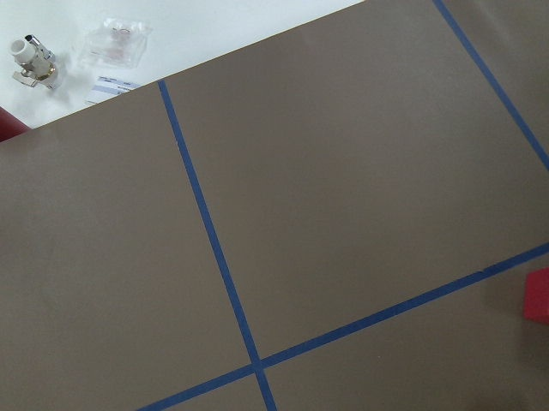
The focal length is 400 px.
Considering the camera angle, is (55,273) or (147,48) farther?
(147,48)

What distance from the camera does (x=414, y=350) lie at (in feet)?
1.396

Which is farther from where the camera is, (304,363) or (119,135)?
(119,135)

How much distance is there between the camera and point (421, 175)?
1.579 feet

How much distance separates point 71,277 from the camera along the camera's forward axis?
487mm

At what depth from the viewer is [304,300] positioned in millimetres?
453

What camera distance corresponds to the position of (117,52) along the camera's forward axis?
69.4 cm

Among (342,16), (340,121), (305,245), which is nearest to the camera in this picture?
(305,245)

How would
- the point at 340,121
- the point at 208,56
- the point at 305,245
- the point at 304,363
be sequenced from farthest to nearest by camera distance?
the point at 208,56, the point at 340,121, the point at 305,245, the point at 304,363

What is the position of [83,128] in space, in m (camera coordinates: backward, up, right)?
(-0.549, 0.108, -0.263)

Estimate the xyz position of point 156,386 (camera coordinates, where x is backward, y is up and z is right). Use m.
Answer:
(-0.440, -0.199, -0.130)

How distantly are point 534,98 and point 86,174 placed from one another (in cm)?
58.4

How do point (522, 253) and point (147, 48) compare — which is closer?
point (522, 253)

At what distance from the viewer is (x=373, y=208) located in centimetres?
47.6

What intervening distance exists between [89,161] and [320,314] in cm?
36.1

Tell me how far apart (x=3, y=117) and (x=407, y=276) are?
1.992 ft

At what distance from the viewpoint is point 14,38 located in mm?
726

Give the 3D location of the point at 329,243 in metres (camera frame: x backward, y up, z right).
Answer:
(-0.468, -0.043, 0.065)

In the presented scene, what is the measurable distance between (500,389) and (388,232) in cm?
19.5

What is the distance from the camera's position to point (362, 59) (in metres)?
0.538

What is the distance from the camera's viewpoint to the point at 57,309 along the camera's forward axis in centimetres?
47.7

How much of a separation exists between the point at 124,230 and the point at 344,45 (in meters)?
0.382

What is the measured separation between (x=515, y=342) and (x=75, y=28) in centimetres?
82.7
